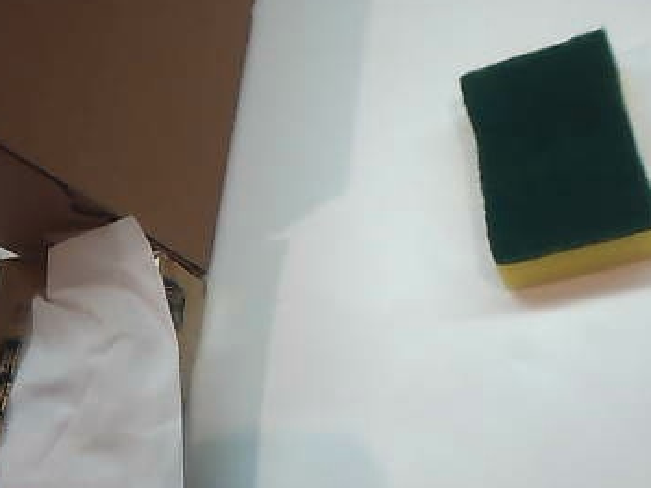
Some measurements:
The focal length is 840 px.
The z-distance from the camera to point [206, 47] is 47.3cm.
Point [620, 324] is at a depth of 35.0cm.
Looking through the camera, point [2, 335] is about 41.3cm away.
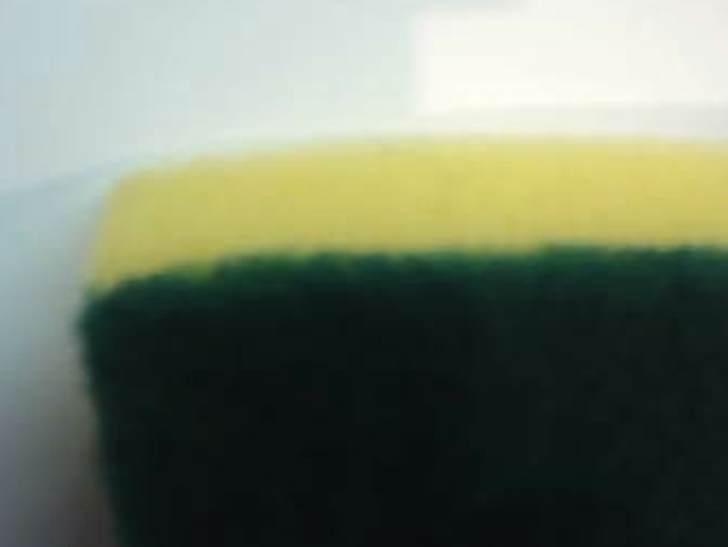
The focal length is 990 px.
The z-distance from the camera to point [94, 9] is 8.6cm.
Point [225, 179] is at a depth of 9.0cm.
Looking through the camera, point [9, 369] is about 8.9cm away.
